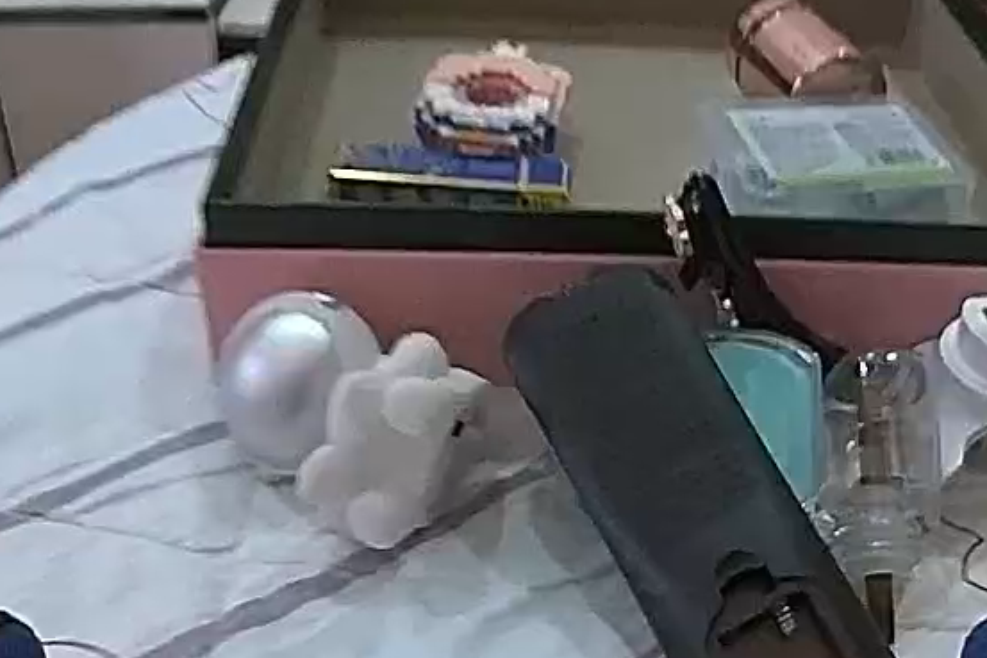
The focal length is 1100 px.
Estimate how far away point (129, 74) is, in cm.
123.4
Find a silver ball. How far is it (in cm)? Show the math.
Pixel: (295, 378)
Endpoints: (237, 444), (334, 301)
Size in pixels = sqrt((334 - 237)^2 + (444 - 301)^2) = 173 px
Physical size: about 4.5 cm
Distance = focal length * physical size / size in pixels = 1100 * 4.5 / 173 = 28.6 cm
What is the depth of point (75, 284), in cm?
34.0
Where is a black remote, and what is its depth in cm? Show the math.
Pixel: (718, 551)
Endpoints: (641, 610), (811, 521)
Size in pixels = sqrt((811 - 641)^2 + (610 - 521)^2) = 192 px
Physical size: about 4.3 cm
Distance = focal length * physical size / size in pixels = 1100 * 4.3 / 192 = 24.6 cm
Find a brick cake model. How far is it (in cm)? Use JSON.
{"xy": [493, 102], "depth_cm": 38.8}
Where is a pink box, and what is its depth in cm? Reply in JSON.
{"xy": [447, 280], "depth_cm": 29.5}
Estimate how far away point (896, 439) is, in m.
0.275
